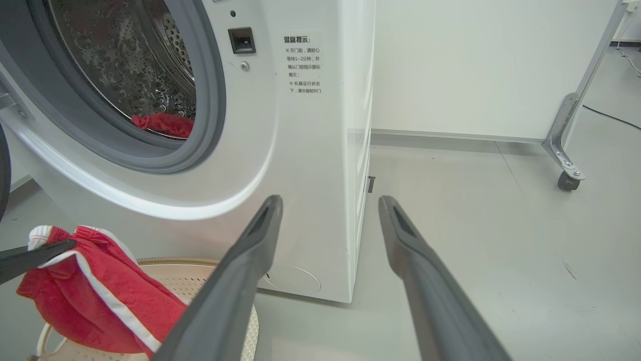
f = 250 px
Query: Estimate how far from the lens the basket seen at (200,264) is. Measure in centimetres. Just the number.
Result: 43.6
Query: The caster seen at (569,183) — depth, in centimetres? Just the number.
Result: 65.4
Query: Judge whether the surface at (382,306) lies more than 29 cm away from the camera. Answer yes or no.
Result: Yes.
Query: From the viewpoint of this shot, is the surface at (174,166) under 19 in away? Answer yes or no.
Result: Yes.
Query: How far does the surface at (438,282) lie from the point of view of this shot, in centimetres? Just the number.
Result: 7.0
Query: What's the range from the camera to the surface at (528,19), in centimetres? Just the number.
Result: 57.9
